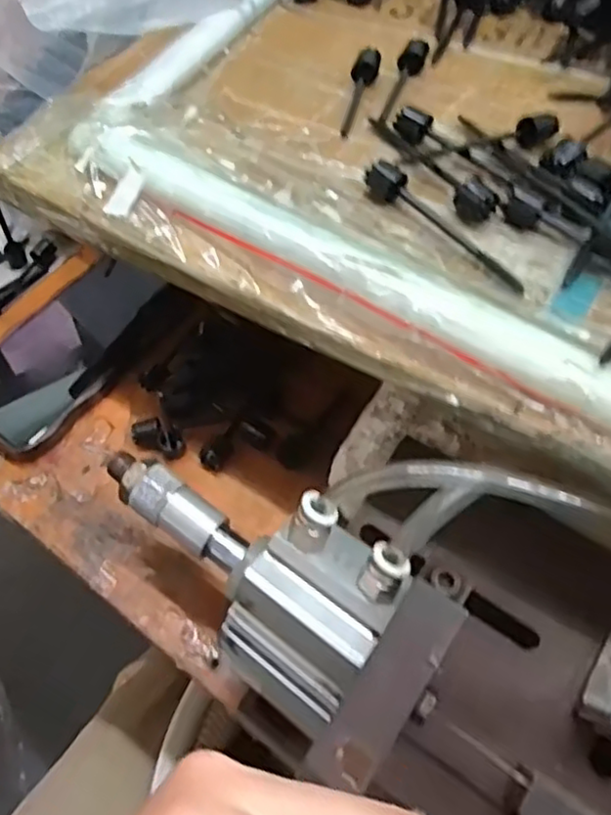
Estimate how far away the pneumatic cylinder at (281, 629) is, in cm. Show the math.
Opposite edges: (118, 452), (368, 789)
Actual span ≈ 16.9 cm
Apparent span = √((368 − 118)² + (789 − 452)²) = 420 px
Focal length ≈ 660 px
Depth = focal length × actual span / apparent span = 660 × 16.9 / 420 = 26.6 cm
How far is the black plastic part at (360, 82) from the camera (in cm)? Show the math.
Opposite edges: (379, 51), (340, 135)
Actual span ≈ 4.9 cm
Apparent span = √((379 − 340)² + (135 − 51)²) = 93 px
Depth = focal length × actual span / apparent span = 660 × 4.9 / 93 = 34.8 cm
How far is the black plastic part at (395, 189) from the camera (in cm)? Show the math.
Opposite edges: (376, 161), (519, 294)
Actual span ≈ 8.5 cm
Apparent span = √((519 − 376)² + (294 − 161)²) = 195 px
Depth = focal length × actual span / apparent span = 660 × 8.5 / 195 = 28.8 cm
